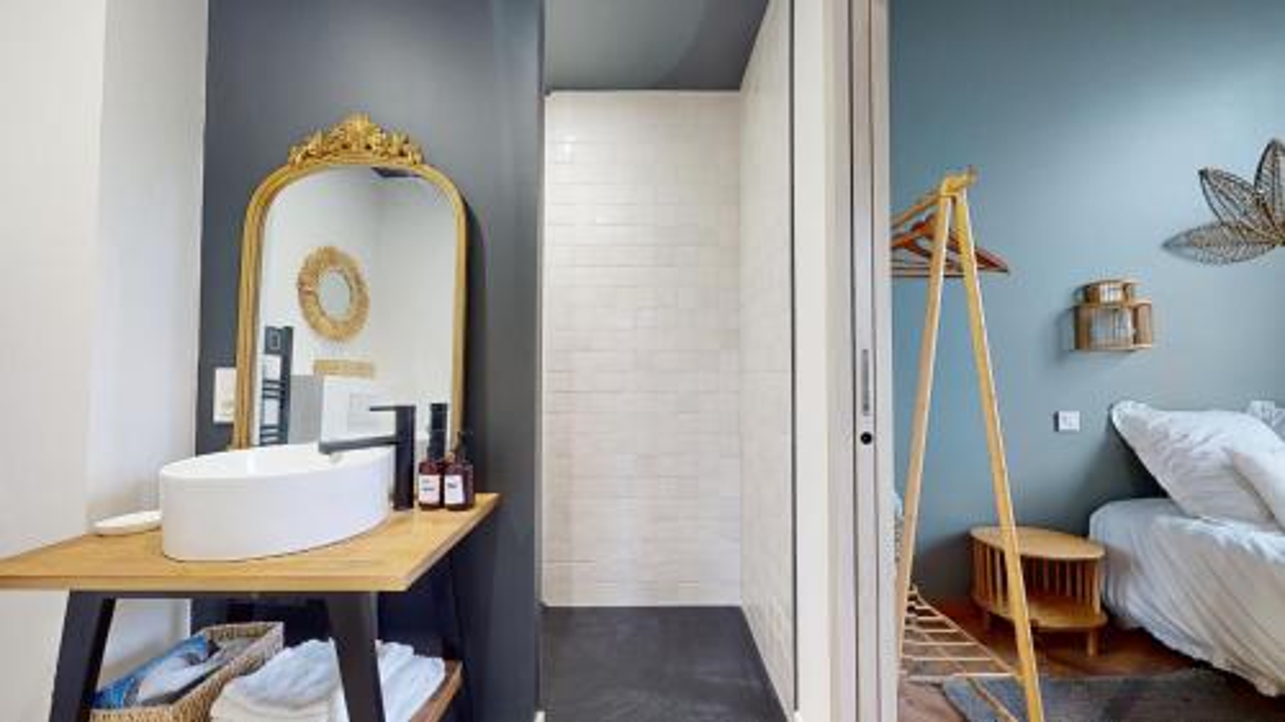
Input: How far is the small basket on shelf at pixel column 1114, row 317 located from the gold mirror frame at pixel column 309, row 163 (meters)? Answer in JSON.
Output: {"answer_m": 2.55}
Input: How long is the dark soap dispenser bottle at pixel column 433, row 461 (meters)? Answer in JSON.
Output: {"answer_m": 0.21}
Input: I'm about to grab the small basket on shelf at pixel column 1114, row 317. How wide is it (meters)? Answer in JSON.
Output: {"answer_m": 0.27}
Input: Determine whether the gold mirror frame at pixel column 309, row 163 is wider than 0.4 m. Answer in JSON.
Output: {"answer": true}
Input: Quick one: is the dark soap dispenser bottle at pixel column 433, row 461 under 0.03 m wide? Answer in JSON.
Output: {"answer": false}
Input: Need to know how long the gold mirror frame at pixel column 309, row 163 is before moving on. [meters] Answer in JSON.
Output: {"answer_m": 0.77}
